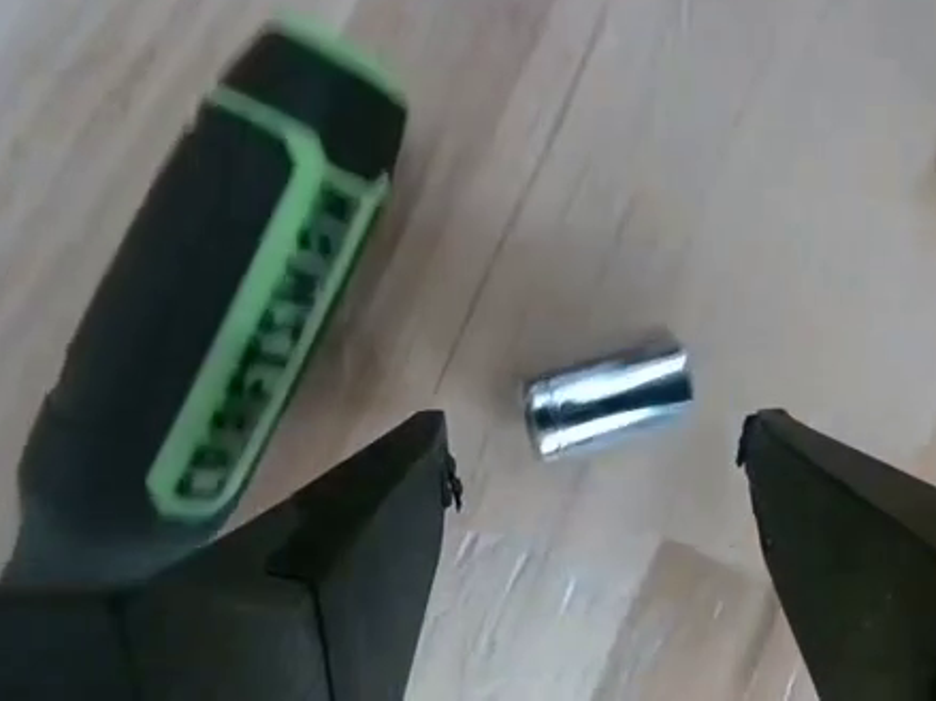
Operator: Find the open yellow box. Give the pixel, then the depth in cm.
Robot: I can't find the open yellow box in this picture.
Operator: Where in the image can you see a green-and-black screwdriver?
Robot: (218, 395)
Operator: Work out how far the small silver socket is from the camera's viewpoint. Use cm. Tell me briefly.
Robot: About 12.1 centimeters.
